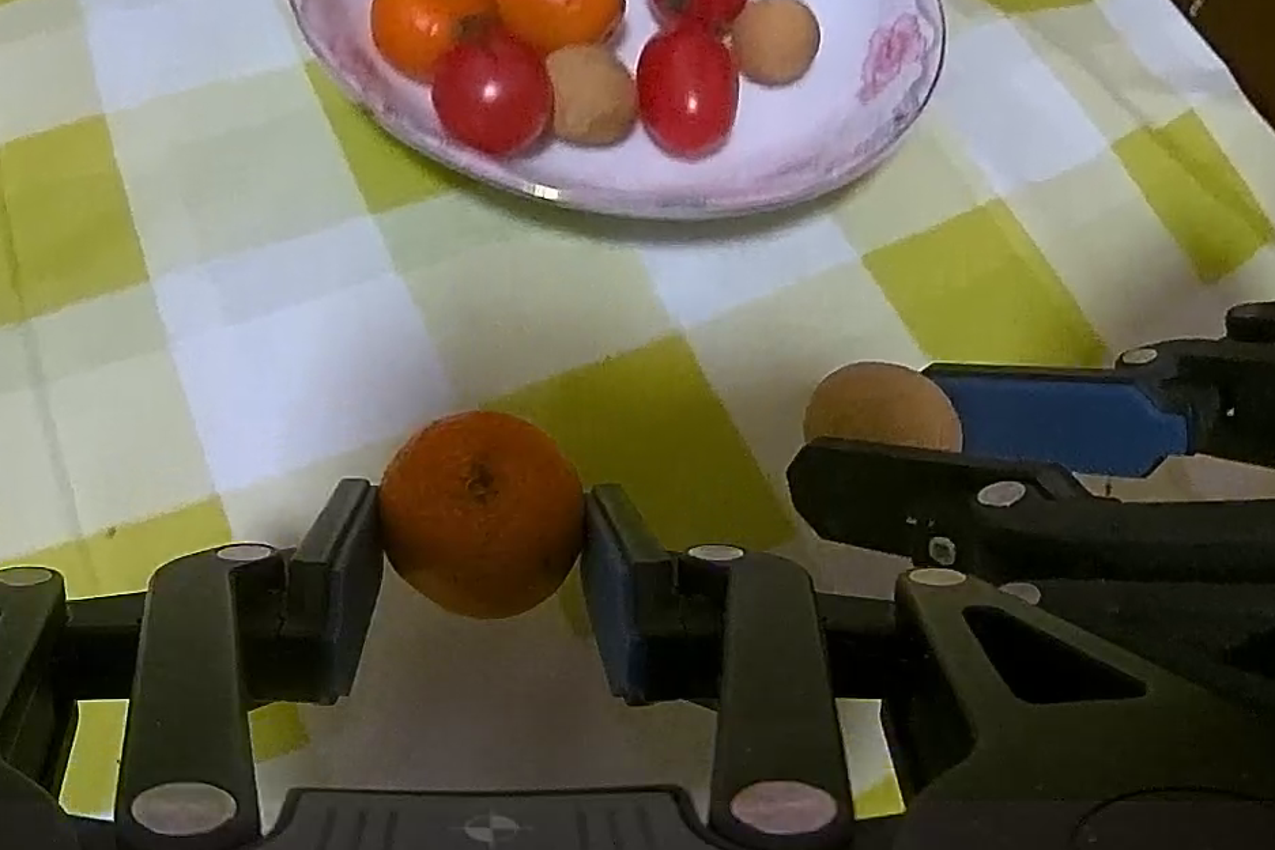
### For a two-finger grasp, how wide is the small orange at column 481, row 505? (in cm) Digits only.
2.9

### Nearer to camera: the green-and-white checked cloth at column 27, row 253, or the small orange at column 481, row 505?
small orange

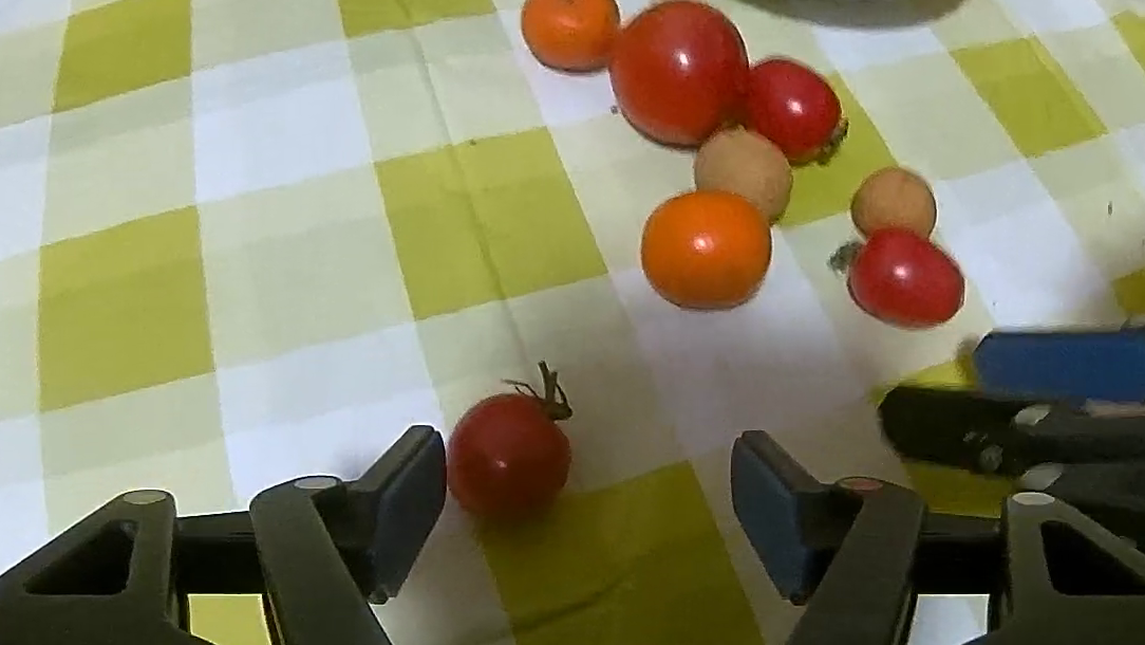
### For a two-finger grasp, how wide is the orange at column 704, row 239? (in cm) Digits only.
3.4

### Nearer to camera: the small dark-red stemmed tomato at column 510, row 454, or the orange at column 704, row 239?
small dark-red stemmed tomato

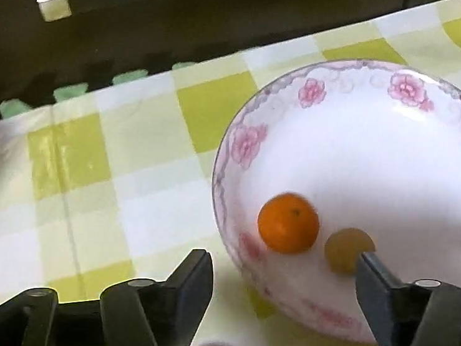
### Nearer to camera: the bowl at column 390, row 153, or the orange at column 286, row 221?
orange

